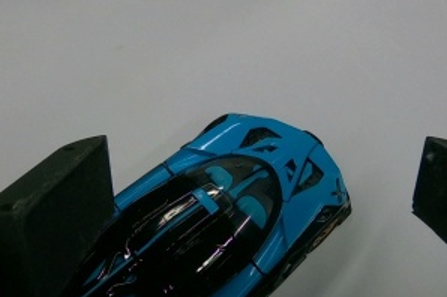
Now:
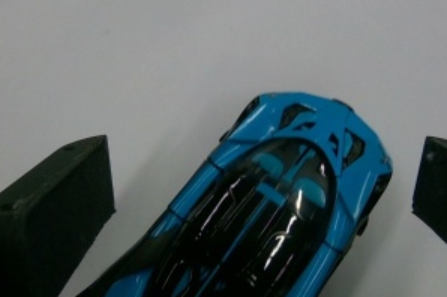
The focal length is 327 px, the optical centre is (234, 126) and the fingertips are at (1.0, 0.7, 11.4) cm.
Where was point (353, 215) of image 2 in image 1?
[288, 242]
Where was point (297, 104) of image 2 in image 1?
[265, 128]
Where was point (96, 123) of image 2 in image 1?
[94, 125]
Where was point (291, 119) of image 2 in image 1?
[256, 141]
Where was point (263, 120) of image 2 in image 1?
[226, 137]
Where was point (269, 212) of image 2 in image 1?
[198, 217]
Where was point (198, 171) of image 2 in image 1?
[151, 172]
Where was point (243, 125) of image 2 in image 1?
[205, 137]
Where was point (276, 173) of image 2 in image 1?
[224, 186]
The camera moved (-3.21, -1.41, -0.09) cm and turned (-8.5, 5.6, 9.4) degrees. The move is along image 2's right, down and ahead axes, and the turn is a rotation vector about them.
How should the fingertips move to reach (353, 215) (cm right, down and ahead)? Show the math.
Same point in image 1: (288, 242)
Lens distortion: small
Corrected for the turn = (288, 242) rotated by (8.5, -5.6, -9.4) degrees = (268, 182)
Shift in x = 268 - 353 = -85 px
Pixels from centre = 268 - 234 = 34 px
Depth = (focal length * move right - pixels from centre * move ahead) / shift = (327 * (-3.21) - 34 * (-0.09)) / (-85) = (-1049.67 - (-3.06)) / (-85) = -1046.61 / (-85) = 12.3 cm
Right of the camera = (x - centre x) * depth / focal length = (353 - 234) * 12.3 / 327 = 4.5 cm
Down from the camera = (y - centre y) * depth / focal length = (215 - 126) * 12.3 / 327 = 3.3 cm
From the fingertips = (right, down, depth) - fingertips = (4.5, 3.3, 12.3) - (1.0, 0.7, 11.4) = (3.5, 2.6, 0.9) cm
Between the fingers? no
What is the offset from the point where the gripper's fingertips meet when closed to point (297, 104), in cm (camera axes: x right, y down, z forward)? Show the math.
Same point in image 1: (265, 128)
Lens distortion: small
Corrected for the turn = (265, 128) rotated by (8.5, -5.6, -9.4) degrees = (229, 77)
Shift in x = 229 - 297 = -68 px
Pixels from centre = 229 - 234 = -5 px
Depth = (focal length * move right - pixels from centre * move ahead) / shift = (327 * (-3.21) - (-5) * (-0.09)) / (-68) = (-1049.67 - 0.45) / (-68) = -1050.12 / (-68) = 15.4 cm
Right of the camera = (x - centre x) * depth / focal length = (297 - 234) * 15.4 / 327 = 3.0 cm
Down from the camera = (y - centre y) * depth / focal length = (104 - 126) * 15.4 / 327 = -1.0 cm
From the fingertips = (right, down, depth) - fingertips = (3.0, -1.0, 15.4) - (1.0, 0.7, 11.4) = (2.0, -1.7, 4.0) cm
Between the fingers? no
